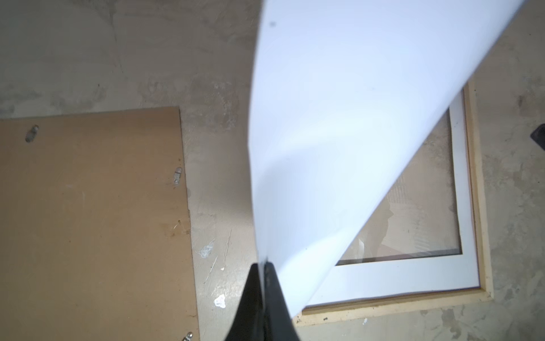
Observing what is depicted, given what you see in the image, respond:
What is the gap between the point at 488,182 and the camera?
34.3cm

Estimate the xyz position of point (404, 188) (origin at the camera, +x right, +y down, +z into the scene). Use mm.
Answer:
(240, 38, 322)

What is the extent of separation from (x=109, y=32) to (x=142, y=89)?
9.3cm

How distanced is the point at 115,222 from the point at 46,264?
0.095m

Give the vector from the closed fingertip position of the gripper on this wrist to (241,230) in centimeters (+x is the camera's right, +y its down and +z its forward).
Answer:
(-3.2, 4.0, 18.9)

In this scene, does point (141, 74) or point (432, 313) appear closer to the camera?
point (141, 74)

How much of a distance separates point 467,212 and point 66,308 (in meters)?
0.630

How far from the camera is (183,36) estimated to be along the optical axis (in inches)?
11.45

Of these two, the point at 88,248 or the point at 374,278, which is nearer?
the point at 88,248

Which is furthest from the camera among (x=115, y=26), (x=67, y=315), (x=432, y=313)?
(x=432, y=313)

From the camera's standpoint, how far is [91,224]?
0.258m

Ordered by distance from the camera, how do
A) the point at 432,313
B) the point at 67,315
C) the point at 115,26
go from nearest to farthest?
the point at 67,315 → the point at 115,26 → the point at 432,313

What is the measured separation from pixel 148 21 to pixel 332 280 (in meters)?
0.464

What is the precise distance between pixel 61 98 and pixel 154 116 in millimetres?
124

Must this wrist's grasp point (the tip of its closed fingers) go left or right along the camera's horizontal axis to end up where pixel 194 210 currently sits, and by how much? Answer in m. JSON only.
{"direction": "left", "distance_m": 0.097}

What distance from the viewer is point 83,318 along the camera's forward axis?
25.1cm

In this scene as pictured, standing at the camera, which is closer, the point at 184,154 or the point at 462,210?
the point at 184,154

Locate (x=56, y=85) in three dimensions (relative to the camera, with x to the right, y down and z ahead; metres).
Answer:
(-0.286, -0.103, 0.264)

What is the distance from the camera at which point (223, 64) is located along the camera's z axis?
295 mm

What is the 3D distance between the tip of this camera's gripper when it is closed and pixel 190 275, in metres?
0.224

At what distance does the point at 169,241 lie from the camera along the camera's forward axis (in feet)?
0.883

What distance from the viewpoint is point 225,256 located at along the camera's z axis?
0.277 metres

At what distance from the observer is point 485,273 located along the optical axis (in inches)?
12.75

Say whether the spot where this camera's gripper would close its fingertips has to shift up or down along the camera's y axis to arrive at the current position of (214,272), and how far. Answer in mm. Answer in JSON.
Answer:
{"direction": "down", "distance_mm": 94}

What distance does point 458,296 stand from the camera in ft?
1.031

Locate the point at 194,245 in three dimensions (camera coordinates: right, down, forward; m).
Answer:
(-0.098, 0.108, 0.273)
